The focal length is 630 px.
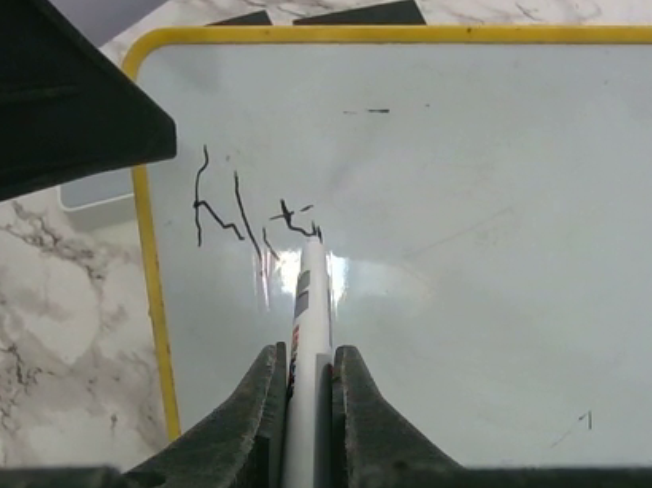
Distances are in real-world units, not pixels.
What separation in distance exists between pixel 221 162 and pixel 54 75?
8.2 centimetres

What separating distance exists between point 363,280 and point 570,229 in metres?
0.082

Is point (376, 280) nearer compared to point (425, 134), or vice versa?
point (425, 134)

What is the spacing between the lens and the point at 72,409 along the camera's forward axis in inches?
13.63

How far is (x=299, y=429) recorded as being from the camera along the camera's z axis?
111 mm

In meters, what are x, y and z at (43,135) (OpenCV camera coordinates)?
(-0.075, -0.029, 0.168)

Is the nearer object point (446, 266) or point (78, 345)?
point (446, 266)

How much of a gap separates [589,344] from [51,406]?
28.5 centimetres

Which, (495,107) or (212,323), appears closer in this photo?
(495,107)

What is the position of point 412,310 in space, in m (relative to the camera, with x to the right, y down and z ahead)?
(0.035, 0.027, 0.251)

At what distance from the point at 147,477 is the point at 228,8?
1.747ft

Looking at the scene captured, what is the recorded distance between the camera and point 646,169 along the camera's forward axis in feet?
0.733

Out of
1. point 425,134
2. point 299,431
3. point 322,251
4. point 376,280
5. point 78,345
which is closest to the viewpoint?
point 299,431

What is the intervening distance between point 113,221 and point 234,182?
0.677 ft

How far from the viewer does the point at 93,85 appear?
0.174 meters

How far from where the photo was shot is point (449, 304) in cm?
24.9

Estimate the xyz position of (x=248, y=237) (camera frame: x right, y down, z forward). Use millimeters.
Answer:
(-30, -2, 249)

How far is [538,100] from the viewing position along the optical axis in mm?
221

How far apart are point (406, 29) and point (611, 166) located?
0.291 ft

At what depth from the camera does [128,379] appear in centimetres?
35.5

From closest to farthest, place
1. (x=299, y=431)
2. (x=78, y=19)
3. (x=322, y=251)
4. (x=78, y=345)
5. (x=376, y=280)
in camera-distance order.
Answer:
(x=299, y=431), (x=322, y=251), (x=376, y=280), (x=78, y=345), (x=78, y=19)

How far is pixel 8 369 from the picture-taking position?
364 mm

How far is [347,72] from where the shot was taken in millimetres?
225
